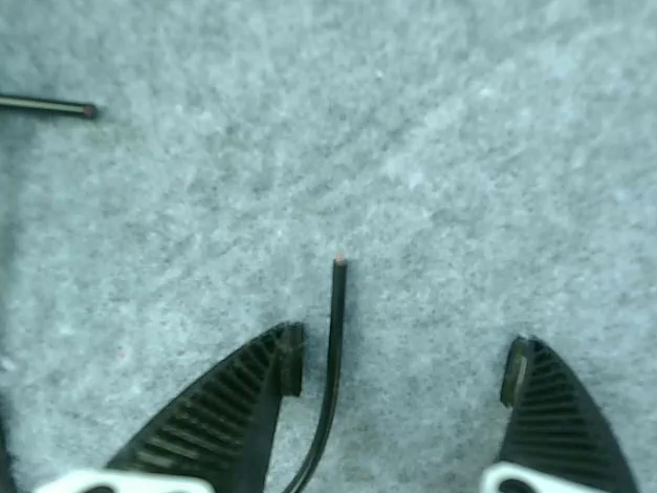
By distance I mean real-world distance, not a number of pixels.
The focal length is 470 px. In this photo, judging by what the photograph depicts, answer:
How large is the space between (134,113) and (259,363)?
6.0 cm

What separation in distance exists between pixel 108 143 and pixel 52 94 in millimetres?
15

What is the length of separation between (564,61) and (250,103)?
0.210ft

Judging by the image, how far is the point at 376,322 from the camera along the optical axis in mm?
114

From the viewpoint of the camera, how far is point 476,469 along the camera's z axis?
0.414ft

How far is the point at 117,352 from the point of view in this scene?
123 millimetres

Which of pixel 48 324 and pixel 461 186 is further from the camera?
pixel 48 324

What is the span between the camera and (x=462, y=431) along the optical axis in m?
0.123

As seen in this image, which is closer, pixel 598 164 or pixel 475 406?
pixel 598 164

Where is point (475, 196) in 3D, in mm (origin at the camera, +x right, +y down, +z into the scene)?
(32, -11, 103)

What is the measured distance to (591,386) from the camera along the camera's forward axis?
115 mm

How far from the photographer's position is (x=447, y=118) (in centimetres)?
9.8

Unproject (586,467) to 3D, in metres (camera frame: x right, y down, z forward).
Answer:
(0.043, 0.037, 0.078)

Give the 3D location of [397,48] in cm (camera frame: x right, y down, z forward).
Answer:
(1.4, -4.0, 9.5)

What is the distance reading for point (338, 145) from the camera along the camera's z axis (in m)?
0.102

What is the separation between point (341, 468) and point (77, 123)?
0.355 ft

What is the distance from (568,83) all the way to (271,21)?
6.1 centimetres

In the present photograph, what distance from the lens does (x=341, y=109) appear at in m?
0.100

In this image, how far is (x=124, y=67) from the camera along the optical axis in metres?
0.101

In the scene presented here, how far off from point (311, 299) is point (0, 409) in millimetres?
95
